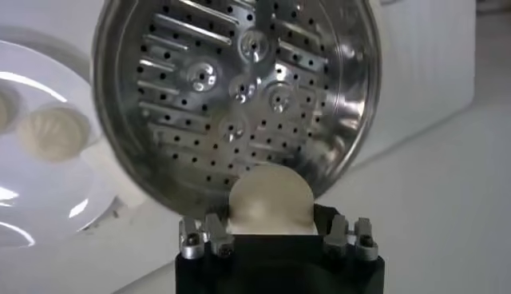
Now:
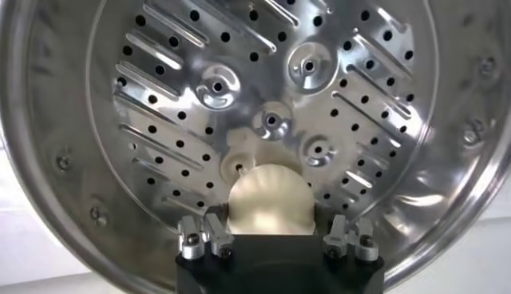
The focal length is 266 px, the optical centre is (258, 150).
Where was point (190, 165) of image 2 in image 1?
[198, 135]
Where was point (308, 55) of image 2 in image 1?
[251, 39]
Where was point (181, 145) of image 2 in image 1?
[189, 123]
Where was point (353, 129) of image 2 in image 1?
[295, 77]
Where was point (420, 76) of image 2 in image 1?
[322, 32]
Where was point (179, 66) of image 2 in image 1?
[173, 70]
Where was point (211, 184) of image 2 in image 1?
[216, 146]
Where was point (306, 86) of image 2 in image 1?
[255, 59]
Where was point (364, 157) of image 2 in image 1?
[309, 95]
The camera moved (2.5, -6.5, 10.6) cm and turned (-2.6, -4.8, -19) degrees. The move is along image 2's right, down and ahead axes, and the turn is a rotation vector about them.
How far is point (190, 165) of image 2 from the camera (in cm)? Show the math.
In image 1: (198, 135)
Lens distortion: small
With the camera's turn undone = (198, 135) rotated by (2.6, 4.8, 19) degrees = (230, 108)
Shift in y = 108 - 165 = -57 px
Pixels from centre = 108 - 150 = -42 px
Depth = (focal length × move down - pixels from centre × move ahead) / shift = (266 × (-6.5) - (-42) × 10.6) / (-57) = (-1729 - (-445.2)) / (-57) = -1283.8 / (-57) = 22.5 cm
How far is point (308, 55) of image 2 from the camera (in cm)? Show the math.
In image 1: (251, 39)
Lens distortion: small
With the camera's turn undone = (251, 39) rotated by (2.6, 4.8, 19) degrees = (313, 32)
Shift in y = 32 - 55 = -23 px
Pixels from centre = 32 - 150 = -118 px
Depth = (focal length × move down - pixels from centre × move ahead) / shift = (266 × (-6.5) - (-118) × 10.6) / (-23) = (-1729 - (-1250.8)) / (-23) = -478.2 / (-23) = 20.8 cm
